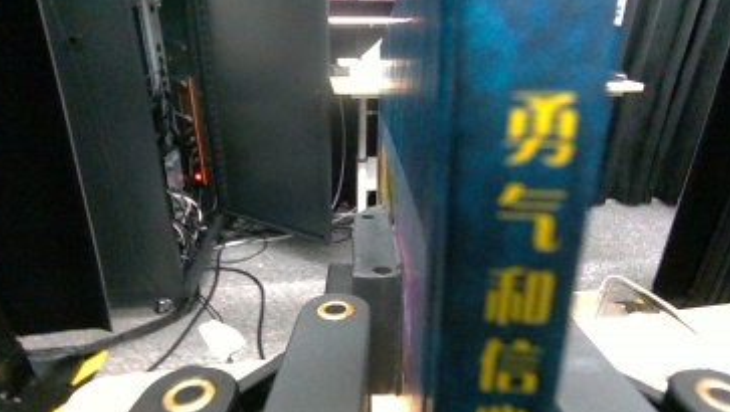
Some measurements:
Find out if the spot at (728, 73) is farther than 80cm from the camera yes
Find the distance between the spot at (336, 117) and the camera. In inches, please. around 72.0in
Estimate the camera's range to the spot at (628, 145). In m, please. around 2.296m
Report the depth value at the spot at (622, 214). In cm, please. around 230.4cm
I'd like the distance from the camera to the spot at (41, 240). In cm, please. around 109.9cm
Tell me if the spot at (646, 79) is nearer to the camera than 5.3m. yes
